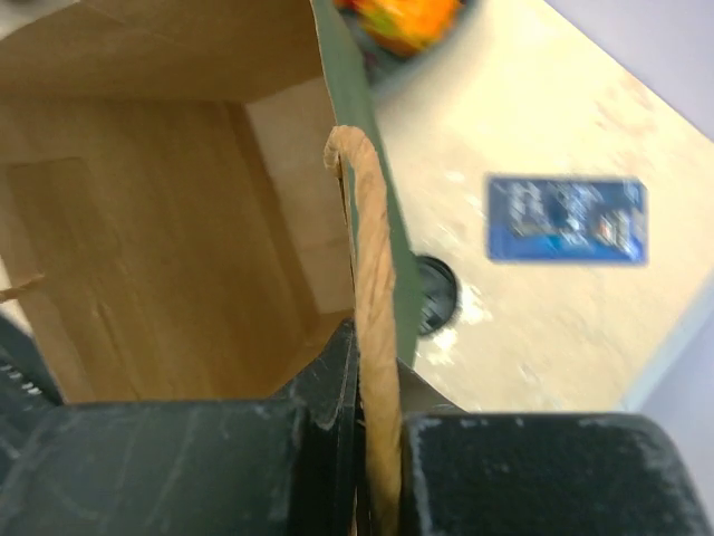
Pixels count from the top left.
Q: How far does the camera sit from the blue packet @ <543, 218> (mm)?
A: 526 mm
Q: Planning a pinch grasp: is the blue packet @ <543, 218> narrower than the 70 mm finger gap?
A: no
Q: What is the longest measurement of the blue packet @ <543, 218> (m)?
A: 0.198 m
